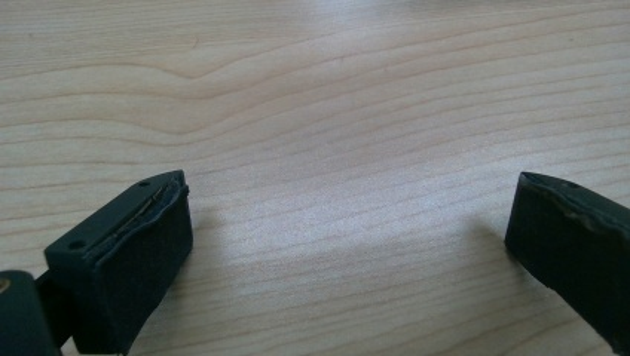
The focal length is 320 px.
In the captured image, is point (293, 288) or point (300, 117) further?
point (300, 117)

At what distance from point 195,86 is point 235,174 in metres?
0.044

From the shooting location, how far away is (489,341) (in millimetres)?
90

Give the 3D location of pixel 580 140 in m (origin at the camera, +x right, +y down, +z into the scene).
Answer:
(0.096, -0.014, 0.115)

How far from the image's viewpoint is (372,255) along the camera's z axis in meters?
0.100

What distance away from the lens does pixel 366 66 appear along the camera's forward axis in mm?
132

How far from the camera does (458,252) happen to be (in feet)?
0.328

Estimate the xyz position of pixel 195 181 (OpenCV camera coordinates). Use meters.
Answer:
(-0.041, 0.001, 0.111)

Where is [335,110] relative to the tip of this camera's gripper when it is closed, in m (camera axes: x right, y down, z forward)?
(-0.002, -0.033, 0.010)

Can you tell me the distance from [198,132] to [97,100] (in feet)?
0.149

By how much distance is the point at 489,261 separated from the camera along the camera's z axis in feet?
0.325

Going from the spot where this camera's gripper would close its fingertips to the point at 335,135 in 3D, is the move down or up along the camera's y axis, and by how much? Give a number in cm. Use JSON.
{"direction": "up", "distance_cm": 2.3}

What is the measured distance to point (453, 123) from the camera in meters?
0.119

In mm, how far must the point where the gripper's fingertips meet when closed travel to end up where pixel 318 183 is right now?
11

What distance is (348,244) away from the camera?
0.102 meters

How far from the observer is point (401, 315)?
94 millimetres

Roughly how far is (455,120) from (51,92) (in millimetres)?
159

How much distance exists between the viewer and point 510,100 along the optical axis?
0.123 metres

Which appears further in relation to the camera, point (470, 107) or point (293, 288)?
point (470, 107)

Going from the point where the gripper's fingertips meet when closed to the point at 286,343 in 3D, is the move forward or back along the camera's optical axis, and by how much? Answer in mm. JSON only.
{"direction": "back", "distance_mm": 22}

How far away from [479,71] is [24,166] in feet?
0.572

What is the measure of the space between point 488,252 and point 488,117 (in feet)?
0.168

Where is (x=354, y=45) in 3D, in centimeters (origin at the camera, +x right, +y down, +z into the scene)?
(1.7, -5.7, 13.7)

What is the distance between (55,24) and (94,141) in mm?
71
